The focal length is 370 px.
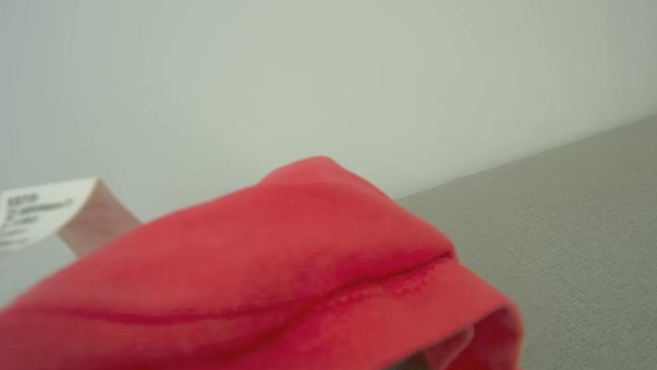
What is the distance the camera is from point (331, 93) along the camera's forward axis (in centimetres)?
53.4

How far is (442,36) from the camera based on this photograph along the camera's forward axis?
53.0cm

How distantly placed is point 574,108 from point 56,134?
80.6 cm

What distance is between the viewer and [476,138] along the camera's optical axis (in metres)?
0.62

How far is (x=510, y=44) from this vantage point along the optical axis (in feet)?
1.83

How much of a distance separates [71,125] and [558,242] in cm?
59.6

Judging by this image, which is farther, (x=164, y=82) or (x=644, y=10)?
(x=644, y=10)

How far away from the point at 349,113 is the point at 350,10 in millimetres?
138

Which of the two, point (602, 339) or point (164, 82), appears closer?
point (602, 339)

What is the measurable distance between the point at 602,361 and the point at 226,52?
498 millimetres

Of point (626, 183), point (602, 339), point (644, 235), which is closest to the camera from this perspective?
point (602, 339)

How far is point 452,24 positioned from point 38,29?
0.52m

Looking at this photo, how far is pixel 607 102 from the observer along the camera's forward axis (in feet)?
2.13

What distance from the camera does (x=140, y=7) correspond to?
16.97 inches

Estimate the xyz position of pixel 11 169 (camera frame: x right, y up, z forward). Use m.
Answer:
(-0.434, 0.023, 0.479)

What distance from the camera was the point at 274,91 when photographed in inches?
20.27

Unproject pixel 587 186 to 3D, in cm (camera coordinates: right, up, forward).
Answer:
(30.9, -0.1, 43.7)

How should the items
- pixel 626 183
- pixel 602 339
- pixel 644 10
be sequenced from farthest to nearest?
pixel 644 10 → pixel 626 183 → pixel 602 339

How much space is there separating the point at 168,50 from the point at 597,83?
0.68 meters

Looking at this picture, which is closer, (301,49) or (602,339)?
(602,339)

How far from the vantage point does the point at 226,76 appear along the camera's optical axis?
491mm

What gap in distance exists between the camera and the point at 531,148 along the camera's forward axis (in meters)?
0.56

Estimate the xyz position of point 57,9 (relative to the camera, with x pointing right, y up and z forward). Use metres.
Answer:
(-0.309, 0.201, 0.409)
